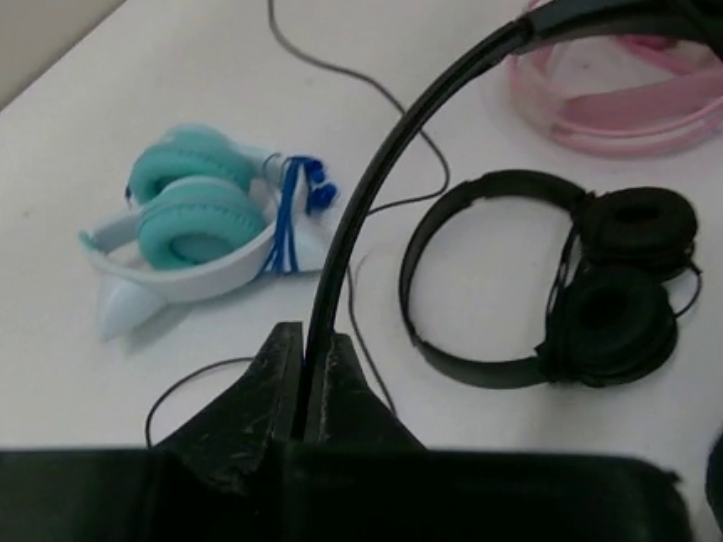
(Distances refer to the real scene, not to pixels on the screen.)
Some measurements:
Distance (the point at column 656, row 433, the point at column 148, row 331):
34 centimetres.
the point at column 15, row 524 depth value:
3 centimetres.
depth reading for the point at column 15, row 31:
65 centimetres.
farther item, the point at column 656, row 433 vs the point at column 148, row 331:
The point at column 148, row 331.
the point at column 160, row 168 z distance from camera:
47 centimetres.
